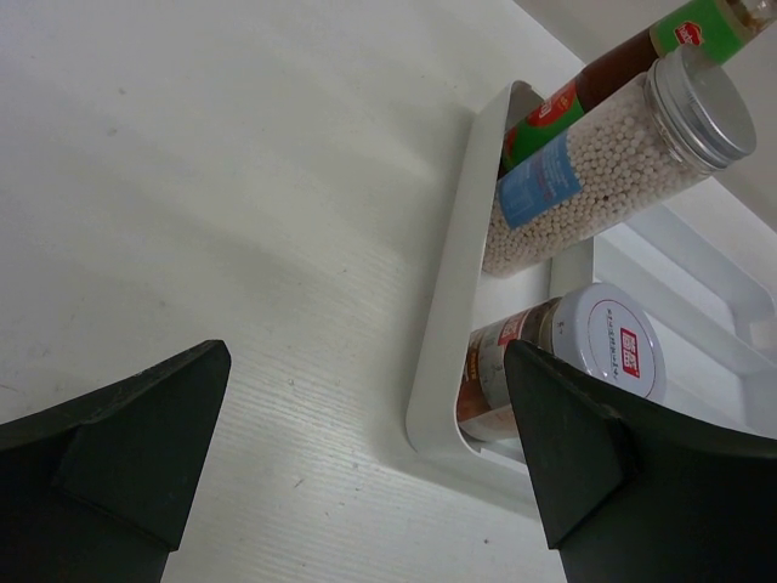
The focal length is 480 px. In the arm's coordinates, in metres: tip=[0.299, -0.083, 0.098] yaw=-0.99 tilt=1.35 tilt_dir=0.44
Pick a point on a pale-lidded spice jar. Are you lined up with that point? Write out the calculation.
Pale-lidded spice jar: pixel (595, 327)
Spot straight below the gripper: (271, 401)
Gap right in the image ≈ 0.103 m
Gap up in the image ≈ 0.023 m
Image right, in the arm's axes = (cos(yaw), sin(yaw)) = (cos(-0.99), sin(-0.99)) = (0.549, -0.836)
Image up, in the arm's axes = (-sin(yaw), cos(yaw)) = (0.836, 0.549)
Move = gap right × image right + gap up × image up = 0.103 × (0.549, -0.836) + 0.023 × (0.836, 0.549) = (0.076, -0.073) m
Target = tip + move = (0.299, -0.083) + (0.076, -0.073) = (0.375, -0.156) m
Length of the move = √(0.076² + (-0.073)²) = 0.105 m
Lined up (within 0.02 m)? 0.105 ≥ 0.02, so no
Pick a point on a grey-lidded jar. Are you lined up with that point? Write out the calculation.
Grey-lidded jar: pixel (675, 126)
Spot straight below the gripper: (271, 401)
Gap right in the image ≈ 0.117 m
Gap up in the image ≈ 0.103 m
Image right, in the arm's axes = (cos(yaw), sin(yaw)) = (cos(-0.99), sin(-0.99)) = (0.549, -0.836)
Image up, in the arm's axes = (-sin(yaw), cos(yaw)) = (0.836, 0.549)
Move = gap right × image right + gap up × image up = 0.117 × (0.549, -0.836) + 0.103 × (0.836, 0.549) = (0.150, -0.041) m
Target = tip + move = (0.299, -0.083) + (0.150, -0.041) = (0.449, -0.124) m
Length of the move = √(0.150² + (-0.041)²) = 0.156 m
Lined up (within 0.02 m)? 0.156 ≥ 0.02, so no
